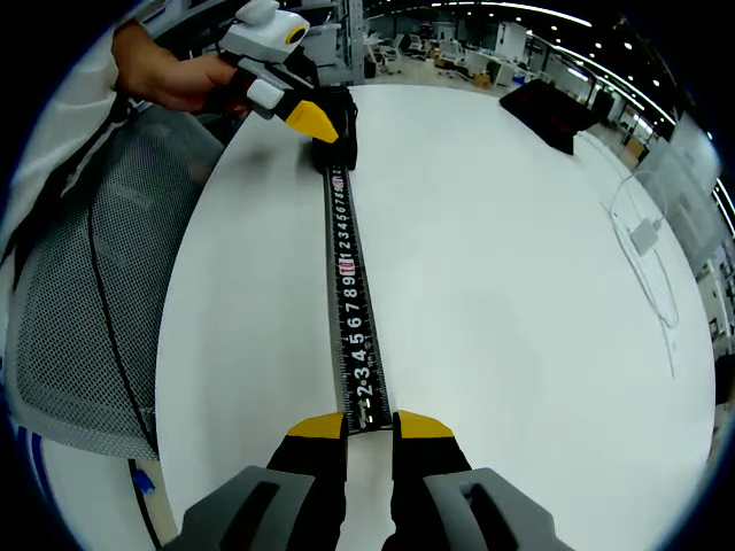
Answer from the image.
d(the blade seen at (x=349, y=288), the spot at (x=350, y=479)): 12.0 cm.
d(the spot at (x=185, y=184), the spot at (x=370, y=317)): 30.0 cm.
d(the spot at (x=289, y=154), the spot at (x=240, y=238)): 12.5 cm.
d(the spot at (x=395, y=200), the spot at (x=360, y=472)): 20.6 cm.
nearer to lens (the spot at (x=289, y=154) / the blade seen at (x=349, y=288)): The blade seen at (x=349, y=288).
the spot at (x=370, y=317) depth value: 14.5 cm.
